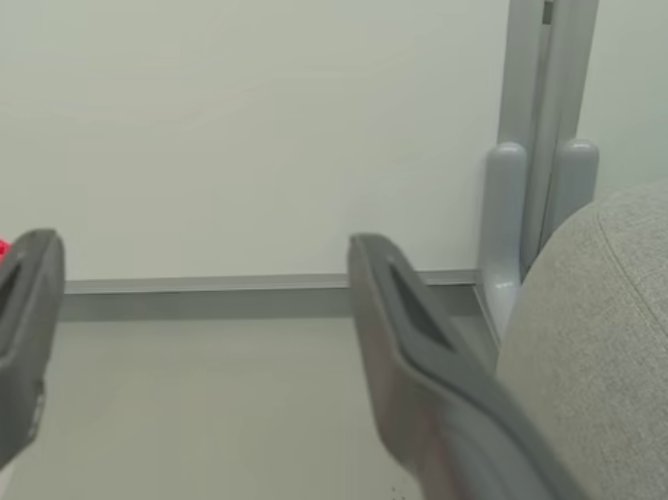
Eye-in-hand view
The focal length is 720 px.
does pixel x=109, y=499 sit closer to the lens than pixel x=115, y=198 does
yes
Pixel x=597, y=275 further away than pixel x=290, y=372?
no
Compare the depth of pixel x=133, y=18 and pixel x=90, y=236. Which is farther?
pixel x=90, y=236
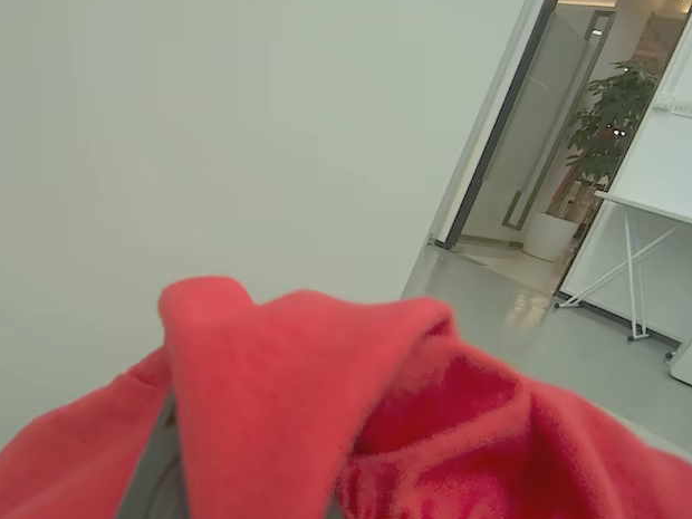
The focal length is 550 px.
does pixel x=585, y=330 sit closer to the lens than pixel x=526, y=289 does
yes
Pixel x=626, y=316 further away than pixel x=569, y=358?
yes
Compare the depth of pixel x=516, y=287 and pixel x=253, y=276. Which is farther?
pixel x=516, y=287
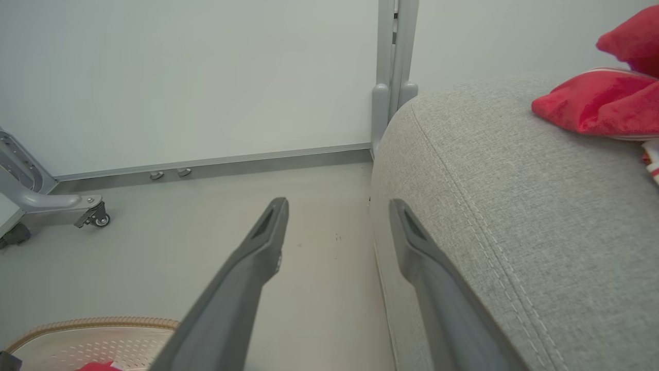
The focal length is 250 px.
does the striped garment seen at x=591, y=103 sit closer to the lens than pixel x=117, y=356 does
yes
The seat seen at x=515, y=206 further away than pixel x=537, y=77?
no
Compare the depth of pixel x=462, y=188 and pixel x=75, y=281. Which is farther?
pixel x=75, y=281
